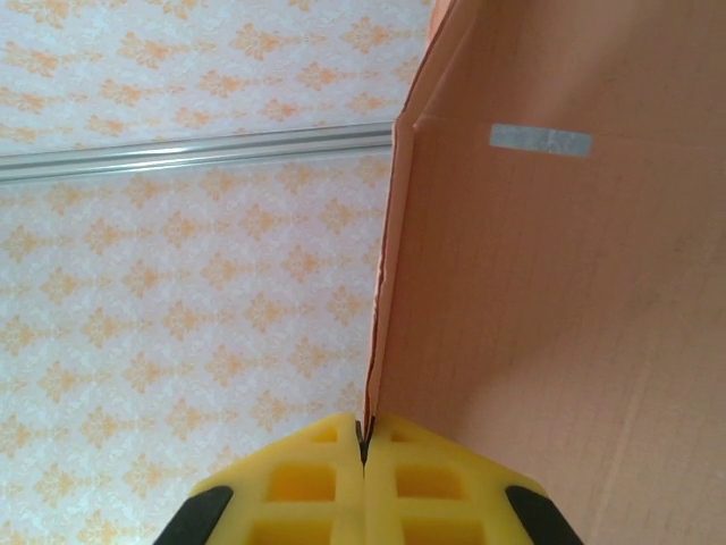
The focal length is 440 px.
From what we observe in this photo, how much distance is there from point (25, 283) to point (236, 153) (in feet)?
1.240

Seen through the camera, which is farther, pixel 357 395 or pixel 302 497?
pixel 357 395

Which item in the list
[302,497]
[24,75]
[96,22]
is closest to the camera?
[302,497]

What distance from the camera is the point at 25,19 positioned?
0.432m

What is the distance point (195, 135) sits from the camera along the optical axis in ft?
2.224

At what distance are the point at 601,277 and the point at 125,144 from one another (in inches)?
29.35

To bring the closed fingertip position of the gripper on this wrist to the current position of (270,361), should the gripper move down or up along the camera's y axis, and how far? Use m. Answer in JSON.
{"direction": "down", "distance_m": 0.101}

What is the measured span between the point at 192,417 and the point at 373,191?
1.420ft

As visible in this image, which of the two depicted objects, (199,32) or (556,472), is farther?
(199,32)

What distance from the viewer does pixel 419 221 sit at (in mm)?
96

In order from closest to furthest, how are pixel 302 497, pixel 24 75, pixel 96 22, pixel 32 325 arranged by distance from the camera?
pixel 302 497 < pixel 96 22 < pixel 24 75 < pixel 32 325

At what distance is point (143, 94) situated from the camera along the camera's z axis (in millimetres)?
565

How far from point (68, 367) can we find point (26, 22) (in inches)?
17.98

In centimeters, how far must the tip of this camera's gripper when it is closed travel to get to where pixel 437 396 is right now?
2.4

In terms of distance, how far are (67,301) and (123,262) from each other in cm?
9.9

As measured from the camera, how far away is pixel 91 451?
62.9cm

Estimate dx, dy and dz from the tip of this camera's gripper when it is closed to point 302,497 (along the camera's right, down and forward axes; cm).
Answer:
(-1.1, 0.2, -2.2)

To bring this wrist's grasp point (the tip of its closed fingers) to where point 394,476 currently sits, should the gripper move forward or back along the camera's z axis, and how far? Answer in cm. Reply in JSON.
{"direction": "back", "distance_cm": 2.6}

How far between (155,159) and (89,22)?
0.265 metres

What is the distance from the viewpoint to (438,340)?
106 mm

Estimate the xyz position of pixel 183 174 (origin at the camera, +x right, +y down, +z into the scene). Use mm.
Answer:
(-295, -151, 706)

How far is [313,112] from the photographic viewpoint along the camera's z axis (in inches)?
25.52

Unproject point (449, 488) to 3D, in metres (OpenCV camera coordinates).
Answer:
(0.013, 0.035, 0.070)

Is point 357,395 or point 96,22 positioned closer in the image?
point 96,22

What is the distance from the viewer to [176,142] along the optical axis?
68.5 centimetres

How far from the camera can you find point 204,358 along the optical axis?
0.652 metres

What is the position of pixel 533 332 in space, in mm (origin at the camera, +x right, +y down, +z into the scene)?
(40, 15, 107)
